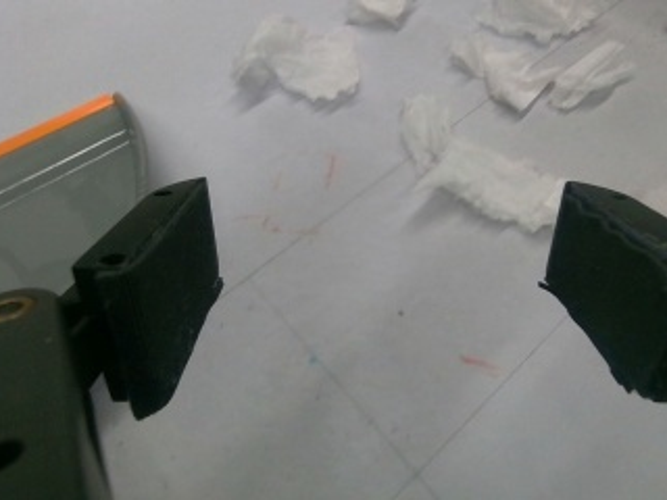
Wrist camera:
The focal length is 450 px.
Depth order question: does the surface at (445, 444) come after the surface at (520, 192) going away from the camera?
No.
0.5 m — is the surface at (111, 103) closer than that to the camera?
Yes.
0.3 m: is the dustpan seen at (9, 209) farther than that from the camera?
No.
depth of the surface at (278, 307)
0.173 m.
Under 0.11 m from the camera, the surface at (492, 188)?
No.
